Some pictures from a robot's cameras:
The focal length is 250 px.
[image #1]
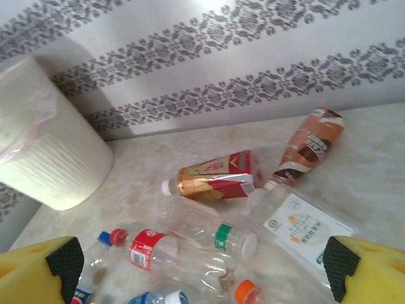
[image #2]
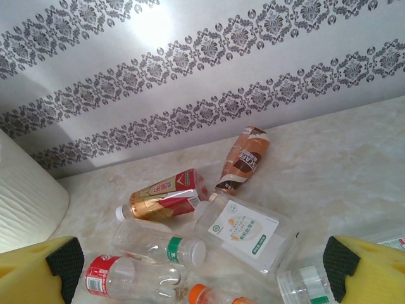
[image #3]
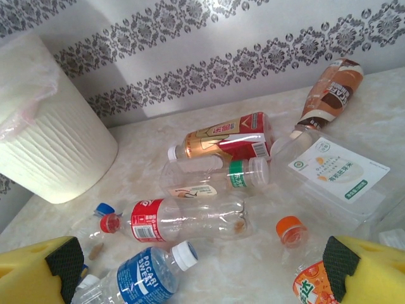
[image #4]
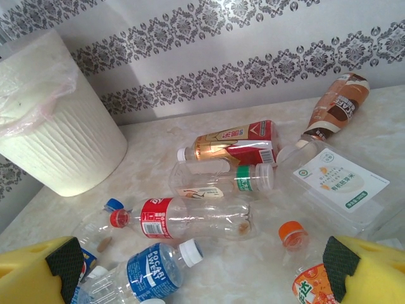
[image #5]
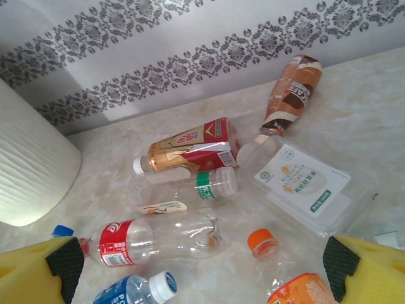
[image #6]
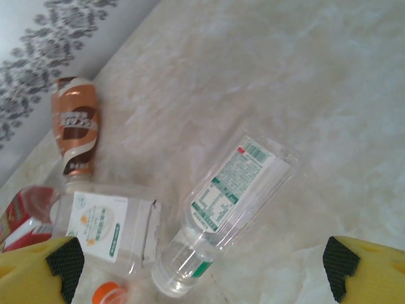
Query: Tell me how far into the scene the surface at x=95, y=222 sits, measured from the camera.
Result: The z-distance from the camera to the surface at x=95, y=222 is 259 mm.
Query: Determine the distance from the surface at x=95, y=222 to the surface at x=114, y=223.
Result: A string stretched from the surface at x=95, y=222 to the surface at x=114, y=223 would measure 29 mm.
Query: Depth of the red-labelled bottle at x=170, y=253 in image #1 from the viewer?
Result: In camera coordinates, the red-labelled bottle at x=170, y=253 in image #1 has a depth of 372 mm.
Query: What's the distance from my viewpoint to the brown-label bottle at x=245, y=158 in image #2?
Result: The brown-label bottle at x=245, y=158 in image #2 has a depth from the camera of 447 mm.
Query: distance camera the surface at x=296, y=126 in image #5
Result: The picture puts the surface at x=296, y=126 in image #5 at a depth of 390 mm.
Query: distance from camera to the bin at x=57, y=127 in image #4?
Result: From the lens, the bin at x=57, y=127 in image #4 is about 475 mm away.
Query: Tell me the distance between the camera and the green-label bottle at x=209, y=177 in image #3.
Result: The camera is separated from the green-label bottle at x=209, y=177 in image #3 by 373 mm.
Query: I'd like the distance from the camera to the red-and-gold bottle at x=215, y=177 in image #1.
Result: The red-and-gold bottle at x=215, y=177 in image #1 has a depth from the camera of 405 mm.
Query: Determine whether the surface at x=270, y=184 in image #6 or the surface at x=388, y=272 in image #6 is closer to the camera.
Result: Weighing the surface at x=270, y=184 in image #6 against the surface at x=388, y=272 in image #6 for camera distance, the nearer is the surface at x=388, y=272 in image #6.
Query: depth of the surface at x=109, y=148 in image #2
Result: From the lens, the surface at x=109, y=148 in image #2 is about 669 mm away.
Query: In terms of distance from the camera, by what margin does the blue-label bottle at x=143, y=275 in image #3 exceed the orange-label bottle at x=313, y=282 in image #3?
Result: The difference in camera distance, the blue-label bottle at x=143, y=275 in image #3 minus the orange-label bottle at x=313, y=282 in image #3, is 65 mm.
